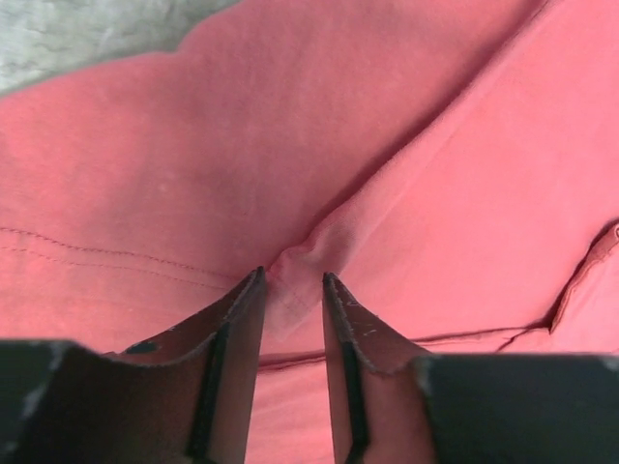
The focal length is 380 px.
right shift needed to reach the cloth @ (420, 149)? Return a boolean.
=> True
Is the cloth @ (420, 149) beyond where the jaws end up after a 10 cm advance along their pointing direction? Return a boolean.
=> False
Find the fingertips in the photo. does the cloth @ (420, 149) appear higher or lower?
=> Higher
